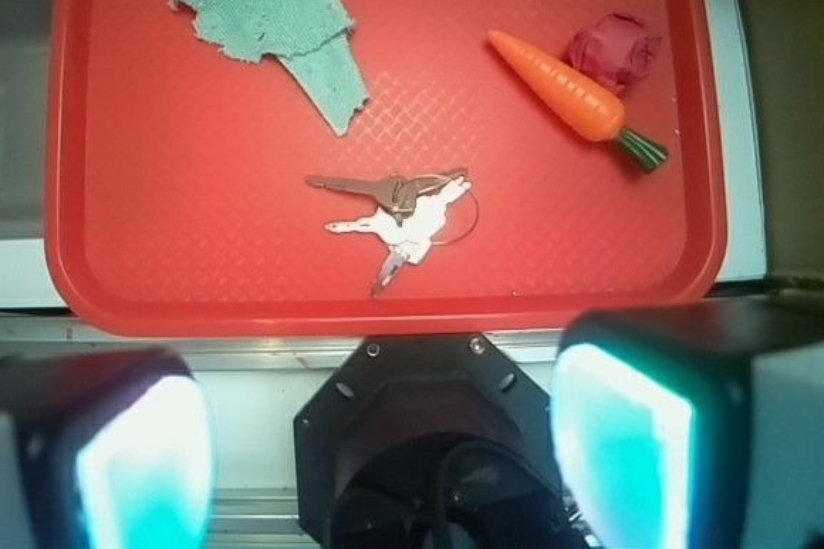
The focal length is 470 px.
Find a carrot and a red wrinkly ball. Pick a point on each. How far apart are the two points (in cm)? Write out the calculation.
Carrot: at (560, 87), depth ~ 27.0 cm
Red wrinkly ball: at (613, 51), depth ~ 25.9 cm
Difference across the image ~ 3.2 cm
Depth difference = 27.0 - 25.9 = 1.1 cm
Straight-line distance = sqrt(difference across the image**2 + depth difference**2) = sqrt(3.2**2 + 1.1**2) = 3.4 cm
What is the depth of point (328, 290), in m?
0.286
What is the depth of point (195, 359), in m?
0.286
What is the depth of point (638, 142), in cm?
26.9
